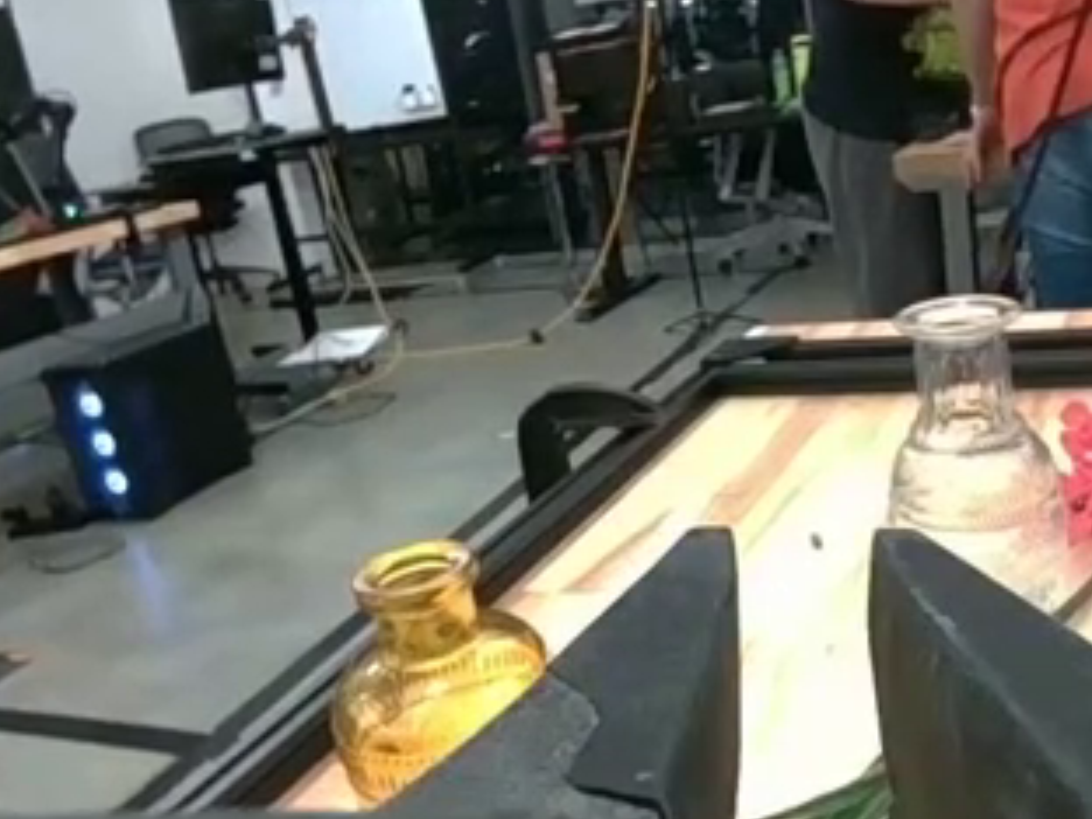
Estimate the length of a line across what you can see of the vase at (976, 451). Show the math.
True size ≈ 5.9 cm
Edges: (901, 451), (1048, 451)
Size in the image = 1048 - 901 = 147 px
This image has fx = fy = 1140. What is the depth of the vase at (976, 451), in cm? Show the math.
Distance = focal length × true size / size in the image = 1140 × 5.9 / 147 = 45.8 cm
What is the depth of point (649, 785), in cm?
6.0
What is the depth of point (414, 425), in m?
3.83
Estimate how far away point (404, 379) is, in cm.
436.0
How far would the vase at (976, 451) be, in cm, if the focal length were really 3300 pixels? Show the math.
Distance = focal length × true size / size in the image = 3300 × 5.9 / 147 = 132.4 cm
